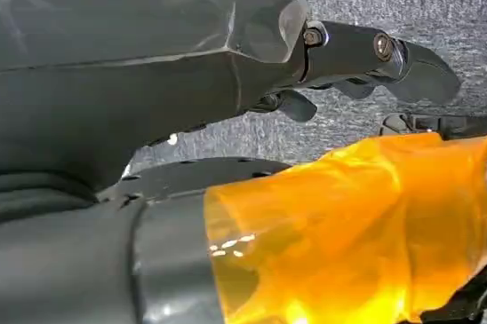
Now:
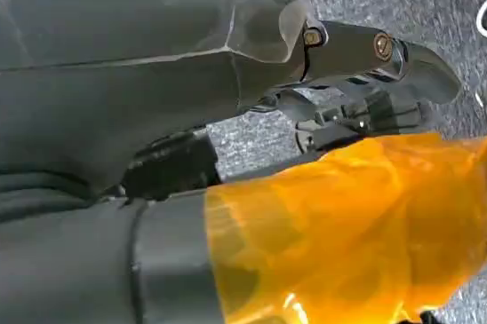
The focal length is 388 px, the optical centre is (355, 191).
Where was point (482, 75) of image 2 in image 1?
out of view
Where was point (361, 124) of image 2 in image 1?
hidden
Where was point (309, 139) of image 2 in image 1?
hidden
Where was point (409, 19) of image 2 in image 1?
out of view
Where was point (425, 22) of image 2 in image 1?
out of view
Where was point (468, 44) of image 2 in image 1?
out of view
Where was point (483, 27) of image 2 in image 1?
out of view
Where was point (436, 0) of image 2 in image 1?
out of view
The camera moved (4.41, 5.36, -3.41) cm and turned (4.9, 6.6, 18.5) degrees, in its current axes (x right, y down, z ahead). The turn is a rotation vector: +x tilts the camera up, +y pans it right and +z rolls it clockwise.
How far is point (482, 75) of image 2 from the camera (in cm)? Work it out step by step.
Match in image 1: out of view, so can't triangulate
Depth by eye ~ 54.4 cm
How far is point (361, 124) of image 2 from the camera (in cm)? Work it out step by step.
Match in image 1: hidden, so can't triangulate
Depth by eye ~ 58.6 cm
